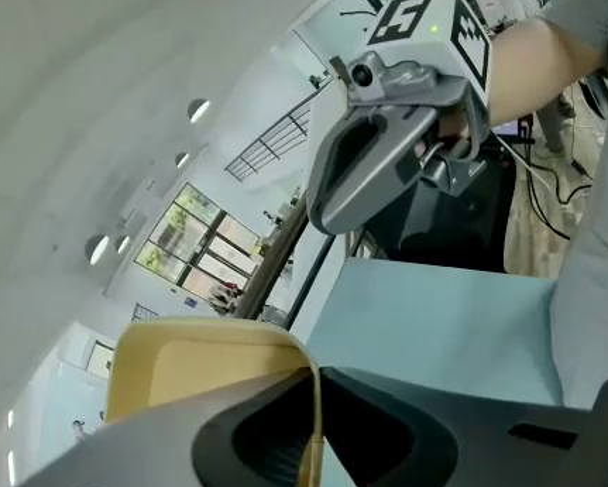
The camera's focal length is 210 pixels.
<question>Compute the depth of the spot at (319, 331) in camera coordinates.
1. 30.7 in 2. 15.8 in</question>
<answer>1.</answer>
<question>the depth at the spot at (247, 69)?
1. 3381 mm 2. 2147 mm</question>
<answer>1.</answer>
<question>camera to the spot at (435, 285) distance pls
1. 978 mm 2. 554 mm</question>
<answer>2.</answer>
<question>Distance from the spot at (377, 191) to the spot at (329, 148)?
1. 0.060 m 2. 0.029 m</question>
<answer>1.</answer>
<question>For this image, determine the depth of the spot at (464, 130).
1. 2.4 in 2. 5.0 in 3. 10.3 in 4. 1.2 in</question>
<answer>2.</answer>
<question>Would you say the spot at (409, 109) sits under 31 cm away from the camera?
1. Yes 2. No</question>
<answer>1.</answer>
